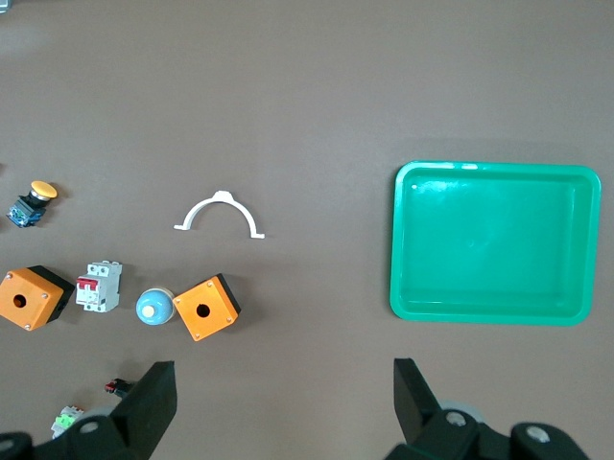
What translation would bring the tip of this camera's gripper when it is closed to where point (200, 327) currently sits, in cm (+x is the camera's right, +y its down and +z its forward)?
(-16.1, 9.1, 41.9)

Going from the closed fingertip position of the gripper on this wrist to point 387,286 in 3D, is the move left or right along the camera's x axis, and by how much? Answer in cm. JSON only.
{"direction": "right", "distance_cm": 14.4}

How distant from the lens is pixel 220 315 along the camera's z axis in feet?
1.908

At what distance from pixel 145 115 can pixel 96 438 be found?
0.624 m

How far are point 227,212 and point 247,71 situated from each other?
0.238 m

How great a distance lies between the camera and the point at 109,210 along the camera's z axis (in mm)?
638

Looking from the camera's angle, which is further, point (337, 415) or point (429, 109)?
point (337, 415)

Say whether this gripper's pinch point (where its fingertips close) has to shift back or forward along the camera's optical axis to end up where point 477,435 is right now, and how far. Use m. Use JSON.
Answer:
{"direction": "back", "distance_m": 0.066}

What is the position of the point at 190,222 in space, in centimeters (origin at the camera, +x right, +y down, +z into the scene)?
(-20.1, -1.5, 62.9)

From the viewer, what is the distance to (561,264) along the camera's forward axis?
0.626 meters

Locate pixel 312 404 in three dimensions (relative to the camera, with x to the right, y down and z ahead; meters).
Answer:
(0.005, 0.308, 0.655)

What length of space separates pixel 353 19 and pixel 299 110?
173mm

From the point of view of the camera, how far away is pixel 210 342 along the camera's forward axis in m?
0.651

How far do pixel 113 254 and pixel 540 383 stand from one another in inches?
30.66

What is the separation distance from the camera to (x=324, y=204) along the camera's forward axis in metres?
0.630

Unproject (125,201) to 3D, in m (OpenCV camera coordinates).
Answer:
(-0.317, -0.051, 0.637)

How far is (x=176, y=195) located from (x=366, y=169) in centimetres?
32.8

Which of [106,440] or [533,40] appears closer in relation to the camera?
[106,440]

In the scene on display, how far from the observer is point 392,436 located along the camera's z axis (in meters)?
0.655

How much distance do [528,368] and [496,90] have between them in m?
0.480

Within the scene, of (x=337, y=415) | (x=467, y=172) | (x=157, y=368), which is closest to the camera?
(x=157, y=368)

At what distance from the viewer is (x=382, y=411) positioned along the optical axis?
65.3 cm

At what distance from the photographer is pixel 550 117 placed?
24.08 inches

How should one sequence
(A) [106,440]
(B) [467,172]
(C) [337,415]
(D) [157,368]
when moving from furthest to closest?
(C) [337,415] > (B) [467,172] > (D) [157,368] > (A) [106,440]

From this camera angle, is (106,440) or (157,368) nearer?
(106,440)

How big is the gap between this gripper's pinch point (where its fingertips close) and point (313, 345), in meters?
0.504

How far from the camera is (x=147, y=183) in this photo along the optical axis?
2.078 feet
